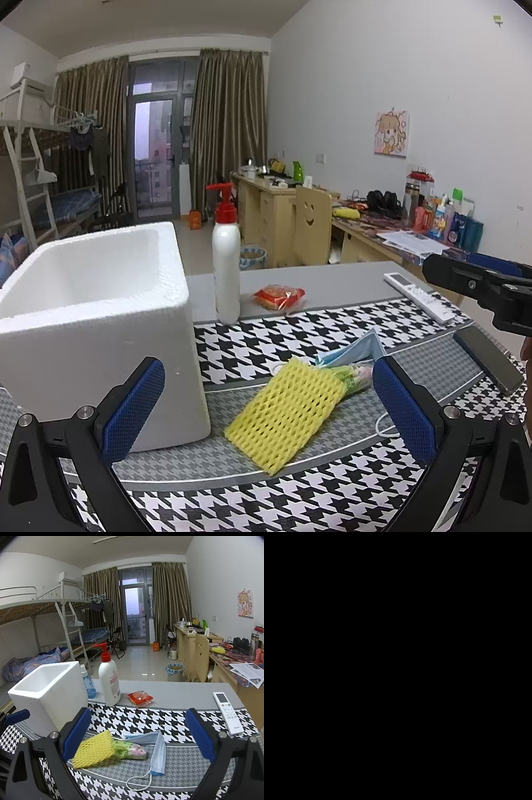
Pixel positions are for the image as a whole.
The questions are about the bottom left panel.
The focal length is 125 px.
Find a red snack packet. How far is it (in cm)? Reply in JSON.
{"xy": [140, 697], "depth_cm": 38.4}
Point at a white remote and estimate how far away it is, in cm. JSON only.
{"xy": [227, 716], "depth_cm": 27.6}
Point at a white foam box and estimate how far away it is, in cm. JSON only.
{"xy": [50, 692], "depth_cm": 20.5}
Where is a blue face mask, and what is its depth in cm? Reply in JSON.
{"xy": [156, 745], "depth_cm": 21.7}
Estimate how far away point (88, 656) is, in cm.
296.7
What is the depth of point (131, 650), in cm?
359.8
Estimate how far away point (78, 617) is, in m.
3.390
